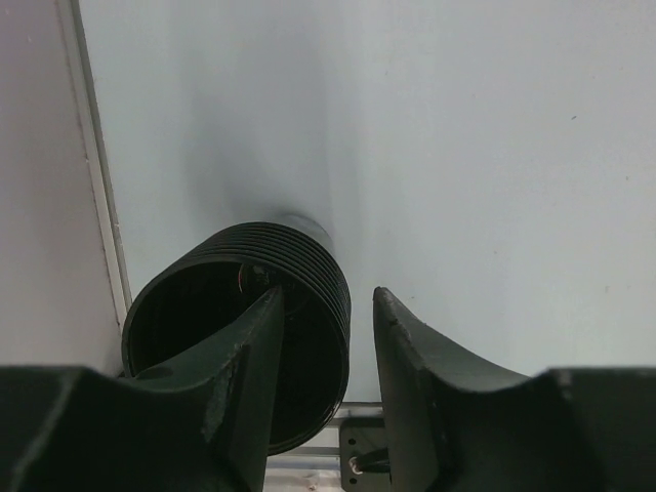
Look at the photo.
<question>Distance from camera to point <533, 177>: does it exceed 6 inches?</question>
<answer>yes</answer>
<question>Measure the straight-line distance from point <256, 463> to point <570, 130>. Round it. Write numbers in words.</question>
<answer>eleven inches</answer>
<question>What's the 3D distance point <322, 281> to point <639, 273>? Round it. Write numbers in words.</question>
<answer>ten inches</answer>
